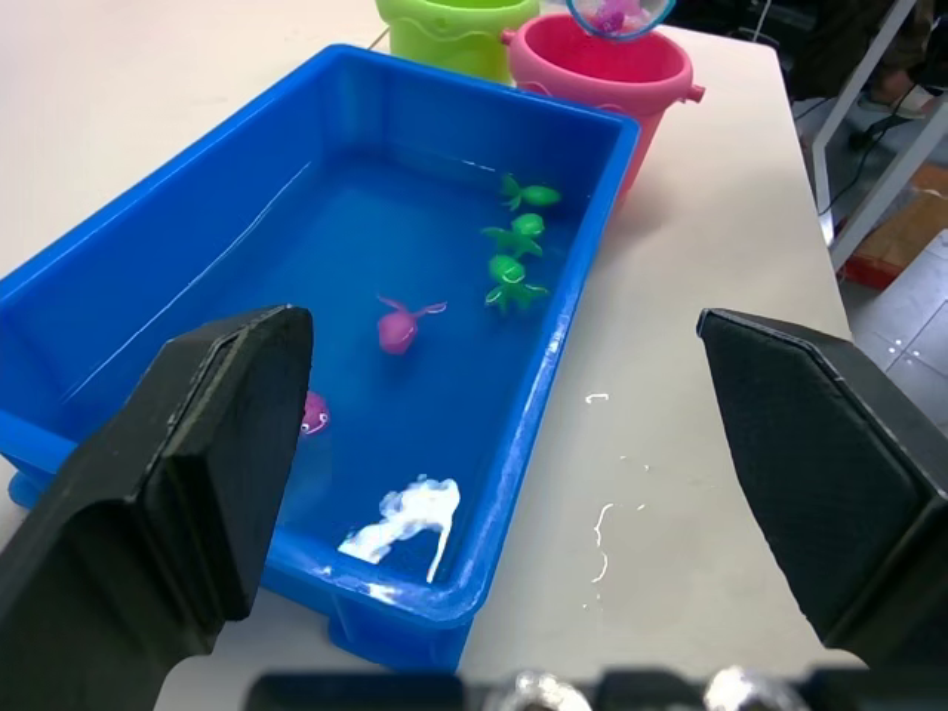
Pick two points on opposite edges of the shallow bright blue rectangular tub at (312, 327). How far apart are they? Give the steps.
Physical size ~ 19.0 cm
Edges: (55, 243), (543, 403)
Apparent size = sqrt((543 - 55)**2 + (403 - 243)**2) = 514 px
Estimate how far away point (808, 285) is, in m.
0.378
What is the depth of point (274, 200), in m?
0.331
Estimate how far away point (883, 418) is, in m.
0.063
